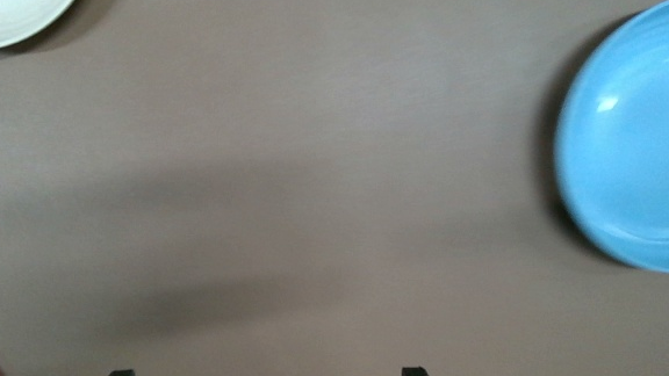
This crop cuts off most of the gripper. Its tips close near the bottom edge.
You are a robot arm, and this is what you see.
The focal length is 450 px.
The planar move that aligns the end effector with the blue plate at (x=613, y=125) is 244 mm right and 103 mm up.
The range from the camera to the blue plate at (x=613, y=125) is 328 mm.
